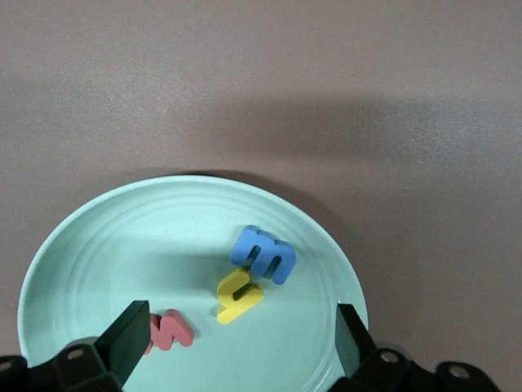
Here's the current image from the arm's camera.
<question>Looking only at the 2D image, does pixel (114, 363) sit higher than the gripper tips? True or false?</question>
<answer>false</answer>
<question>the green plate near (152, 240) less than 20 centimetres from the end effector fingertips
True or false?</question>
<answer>true</answer>
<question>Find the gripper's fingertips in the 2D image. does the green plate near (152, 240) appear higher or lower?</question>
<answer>higher</answer>
